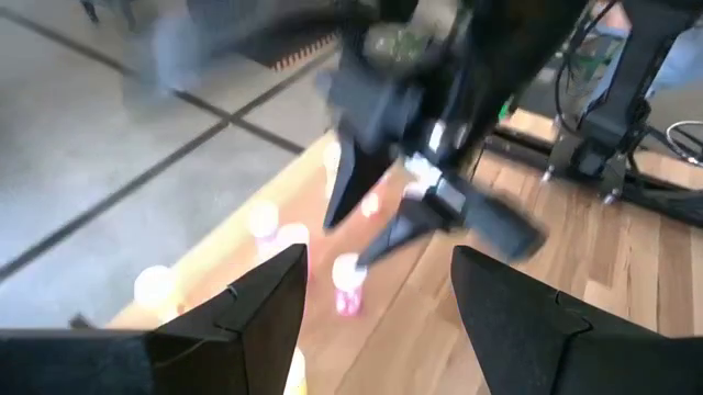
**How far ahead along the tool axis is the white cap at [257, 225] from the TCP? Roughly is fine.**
Approximately 19 centimetres.

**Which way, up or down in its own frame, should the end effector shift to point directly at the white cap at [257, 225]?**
Down.

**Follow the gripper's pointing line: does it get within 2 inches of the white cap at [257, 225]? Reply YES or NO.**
NO.

